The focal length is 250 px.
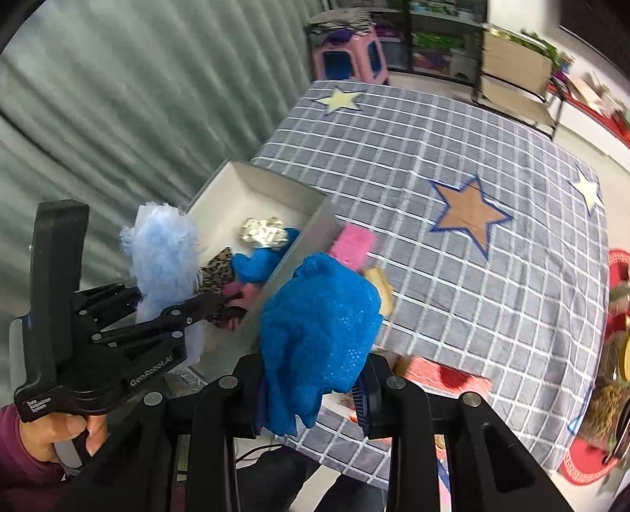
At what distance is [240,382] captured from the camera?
7.5 centimetres

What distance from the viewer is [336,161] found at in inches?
17.63

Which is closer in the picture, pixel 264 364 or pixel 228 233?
pixel 264 364

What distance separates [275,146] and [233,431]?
0.524 metres

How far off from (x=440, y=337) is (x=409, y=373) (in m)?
0.164

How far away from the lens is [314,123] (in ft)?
1.630

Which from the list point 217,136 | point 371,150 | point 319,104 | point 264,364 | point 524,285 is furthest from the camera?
point 217,136

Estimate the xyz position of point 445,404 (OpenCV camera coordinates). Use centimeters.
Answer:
(4.4, 4.9, 6.6)

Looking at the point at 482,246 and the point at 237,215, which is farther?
the point at 237,215

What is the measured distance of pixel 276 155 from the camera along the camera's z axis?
48.7cm

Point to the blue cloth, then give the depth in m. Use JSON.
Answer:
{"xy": [322, 329], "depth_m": 0.083}

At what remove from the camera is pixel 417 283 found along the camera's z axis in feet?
1.099

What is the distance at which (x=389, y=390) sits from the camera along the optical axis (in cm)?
7.2

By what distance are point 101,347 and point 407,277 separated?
0.352 m

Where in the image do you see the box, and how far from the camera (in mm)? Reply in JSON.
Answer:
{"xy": [244, 185], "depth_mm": 448}

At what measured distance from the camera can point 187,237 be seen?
0.546 feet

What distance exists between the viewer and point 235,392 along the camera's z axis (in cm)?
7.0

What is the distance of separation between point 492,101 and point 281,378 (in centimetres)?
131.1

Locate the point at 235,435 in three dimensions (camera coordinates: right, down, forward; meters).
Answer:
(-0.024, 0.055, 0.061)
